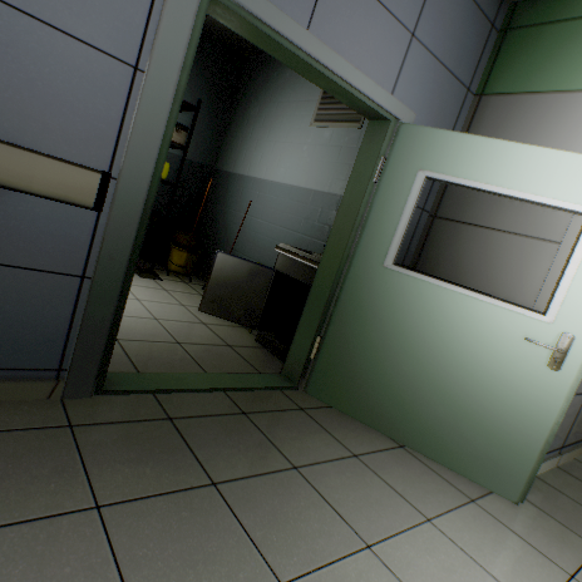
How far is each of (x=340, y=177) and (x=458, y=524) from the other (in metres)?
3.10

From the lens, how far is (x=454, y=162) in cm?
260

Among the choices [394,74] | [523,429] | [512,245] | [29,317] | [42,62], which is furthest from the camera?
[512,245]

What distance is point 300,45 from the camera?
213 centimetres

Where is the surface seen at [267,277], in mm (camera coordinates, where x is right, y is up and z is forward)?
(-233, 133, 3821)

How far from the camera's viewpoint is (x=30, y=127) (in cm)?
153

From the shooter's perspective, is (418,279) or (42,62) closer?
(42,62)

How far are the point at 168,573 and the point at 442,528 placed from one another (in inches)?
55.1

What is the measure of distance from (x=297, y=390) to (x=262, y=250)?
2.24 metres

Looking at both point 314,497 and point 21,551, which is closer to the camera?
point 21,551

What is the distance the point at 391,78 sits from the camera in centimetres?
266

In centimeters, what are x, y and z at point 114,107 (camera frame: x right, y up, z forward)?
(-78, 81, 169)

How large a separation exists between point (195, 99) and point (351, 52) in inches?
151

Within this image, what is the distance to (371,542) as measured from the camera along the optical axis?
1802 millimetres

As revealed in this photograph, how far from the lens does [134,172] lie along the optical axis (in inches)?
71.5

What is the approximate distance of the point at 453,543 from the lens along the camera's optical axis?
200 centimetres

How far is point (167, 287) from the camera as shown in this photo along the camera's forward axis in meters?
4.72

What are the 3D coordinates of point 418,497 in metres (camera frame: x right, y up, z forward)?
(0.68, -1.12, 2.28)

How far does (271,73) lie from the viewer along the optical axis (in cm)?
527

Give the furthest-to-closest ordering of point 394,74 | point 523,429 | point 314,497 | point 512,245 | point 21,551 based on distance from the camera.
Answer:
point 512,245, point 394,74, point 523,429, point 314,497, point 21,551

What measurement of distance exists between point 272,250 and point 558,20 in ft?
10.3

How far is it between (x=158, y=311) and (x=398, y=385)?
2.26m
